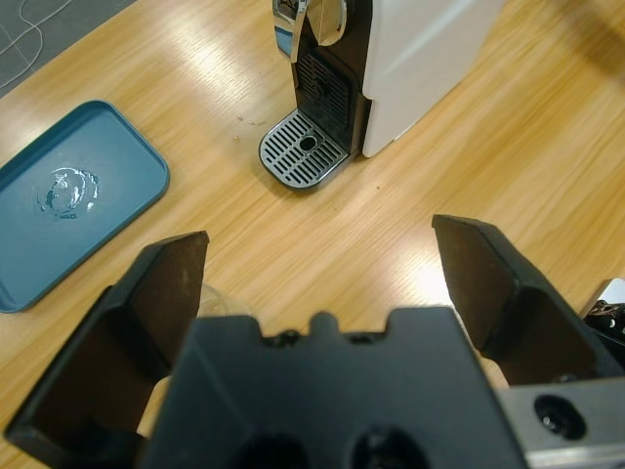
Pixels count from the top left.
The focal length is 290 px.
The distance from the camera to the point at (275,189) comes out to 13.2 inches.
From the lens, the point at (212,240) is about 12.6 inches away.
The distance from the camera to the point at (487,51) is 14.7 inches.
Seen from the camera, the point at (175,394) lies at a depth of 1.9 inches.
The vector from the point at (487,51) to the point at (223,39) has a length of 13.8 inches.
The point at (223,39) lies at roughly 15.2 inches from the camera.
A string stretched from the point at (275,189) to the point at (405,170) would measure 6.0 inches.
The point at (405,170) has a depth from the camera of 13.2 inches.
